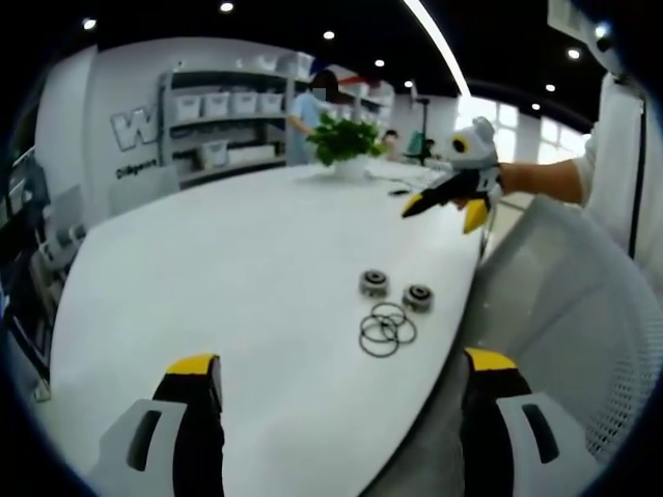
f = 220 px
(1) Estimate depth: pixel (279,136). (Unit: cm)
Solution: roughly 280.2 cm
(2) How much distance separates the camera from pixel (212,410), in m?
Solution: roughly 0.058 m
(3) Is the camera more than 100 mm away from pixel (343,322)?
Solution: yes
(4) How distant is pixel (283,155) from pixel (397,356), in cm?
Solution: roughly 297.5 cm
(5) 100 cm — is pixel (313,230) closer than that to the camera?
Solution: yes
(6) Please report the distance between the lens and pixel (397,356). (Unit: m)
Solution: roughly 0.203 m
